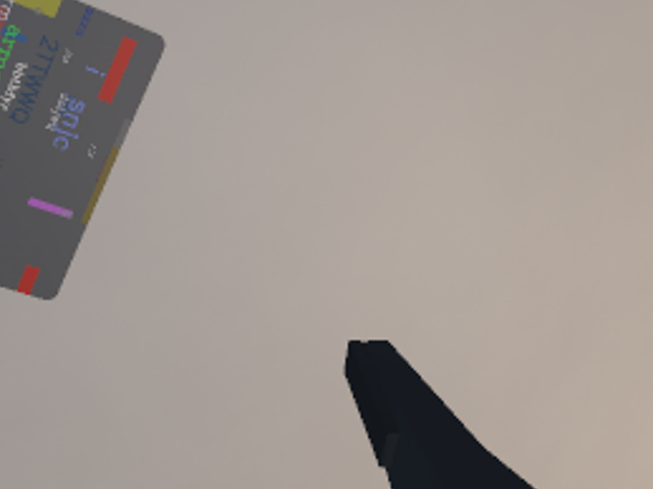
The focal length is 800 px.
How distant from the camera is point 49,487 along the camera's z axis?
0.841 feet

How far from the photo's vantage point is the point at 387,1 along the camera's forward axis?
0.801ft

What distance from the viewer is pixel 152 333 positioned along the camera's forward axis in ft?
0.823

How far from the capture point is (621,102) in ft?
1.017

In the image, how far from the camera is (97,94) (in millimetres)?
212

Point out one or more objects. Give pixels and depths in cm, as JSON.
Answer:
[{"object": "card", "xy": [23, 137], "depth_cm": 20.7}]

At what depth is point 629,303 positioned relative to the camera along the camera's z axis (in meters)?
0.361

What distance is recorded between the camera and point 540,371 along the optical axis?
0.348 m
